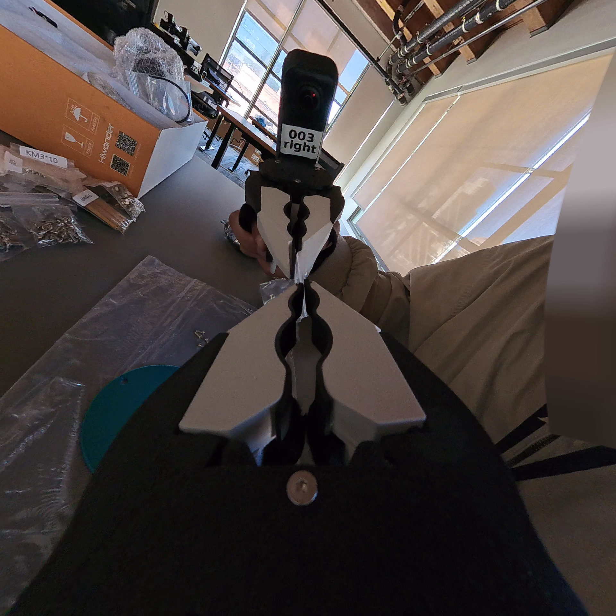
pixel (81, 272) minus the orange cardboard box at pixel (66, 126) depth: -2.3 in
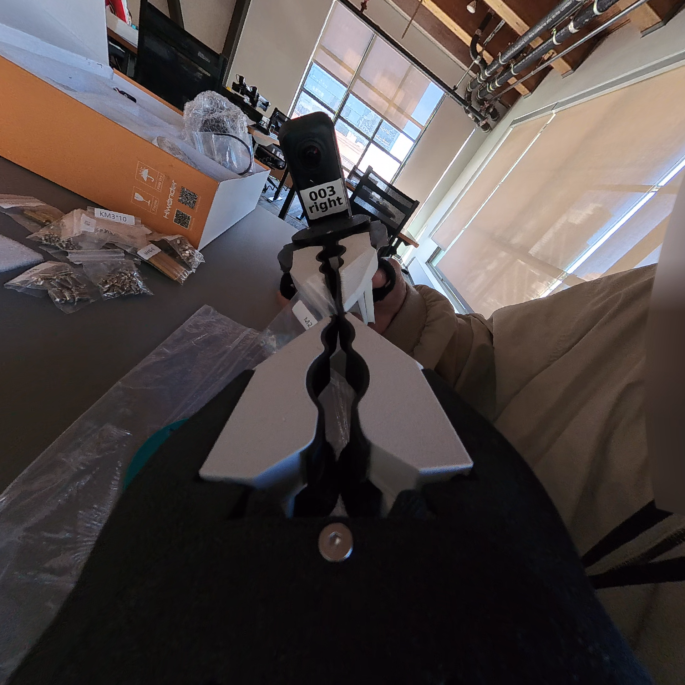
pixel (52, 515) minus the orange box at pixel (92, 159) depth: -6.5 in
